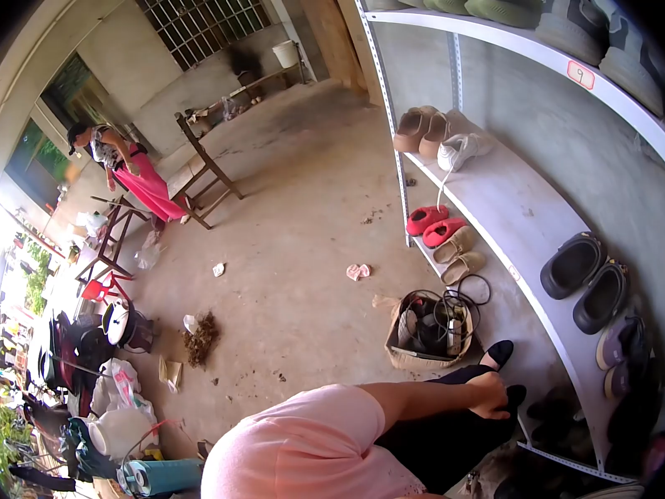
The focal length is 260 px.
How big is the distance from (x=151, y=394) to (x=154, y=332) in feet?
1.592

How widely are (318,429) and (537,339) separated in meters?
0.985

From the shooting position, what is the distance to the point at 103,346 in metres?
1.443

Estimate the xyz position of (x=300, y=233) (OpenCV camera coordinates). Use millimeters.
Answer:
(-206, -103, 1656)

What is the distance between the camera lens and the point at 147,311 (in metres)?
1.752

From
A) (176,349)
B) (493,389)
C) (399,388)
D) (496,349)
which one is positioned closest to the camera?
(399,388)

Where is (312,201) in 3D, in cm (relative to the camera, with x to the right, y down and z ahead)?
(-14.2, -34.2, 179.5)

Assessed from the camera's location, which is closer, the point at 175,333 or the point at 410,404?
the point at 410,404

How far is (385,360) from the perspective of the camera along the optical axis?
1069 millimetres

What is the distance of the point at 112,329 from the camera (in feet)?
4.227

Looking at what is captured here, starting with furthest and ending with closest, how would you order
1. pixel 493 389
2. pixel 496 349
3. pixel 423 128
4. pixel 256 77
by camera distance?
1. pixel 256 77
2. pixel 496 349
3. pixel 423 128
4. pixel 493 389

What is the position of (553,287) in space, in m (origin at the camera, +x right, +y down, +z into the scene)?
(0.449, 0.067, 0.370)

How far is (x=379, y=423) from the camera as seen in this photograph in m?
0.232

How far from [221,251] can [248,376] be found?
0.973 m

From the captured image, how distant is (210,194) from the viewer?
2414 mm

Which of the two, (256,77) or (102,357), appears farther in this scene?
(256,77)

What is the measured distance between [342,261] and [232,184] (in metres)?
1.315

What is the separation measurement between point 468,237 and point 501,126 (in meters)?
0.517

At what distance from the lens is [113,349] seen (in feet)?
4.793

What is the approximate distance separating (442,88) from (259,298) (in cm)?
153.3

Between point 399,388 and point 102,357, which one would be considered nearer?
point 399,388

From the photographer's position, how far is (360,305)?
1.268 m

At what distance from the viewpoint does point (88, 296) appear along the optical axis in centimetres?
153.8
